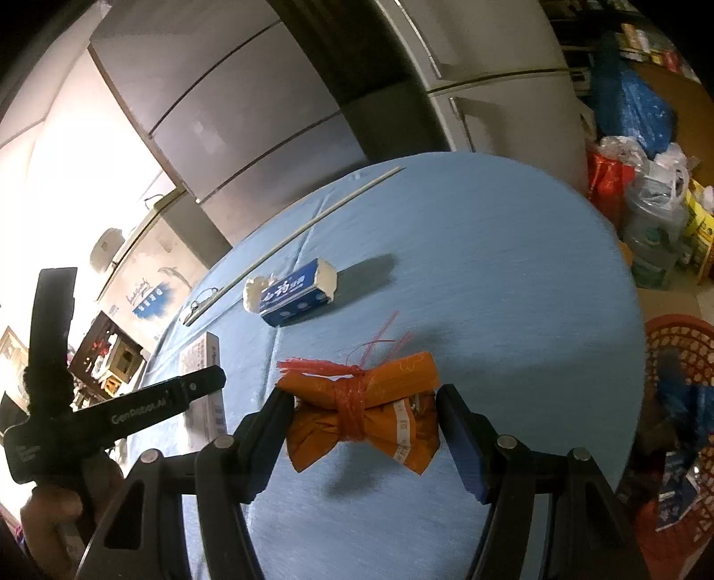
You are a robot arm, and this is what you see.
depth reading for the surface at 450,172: 15.9 inches.
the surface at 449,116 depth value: 23.3 inches.
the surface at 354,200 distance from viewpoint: 19.7 inches.
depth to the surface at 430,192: 15.2 inches.
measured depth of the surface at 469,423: 3.1 inches.
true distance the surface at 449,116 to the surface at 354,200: 16.9 inches.
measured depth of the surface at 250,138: 24.5 inches.
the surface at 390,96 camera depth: 40.5 inches.
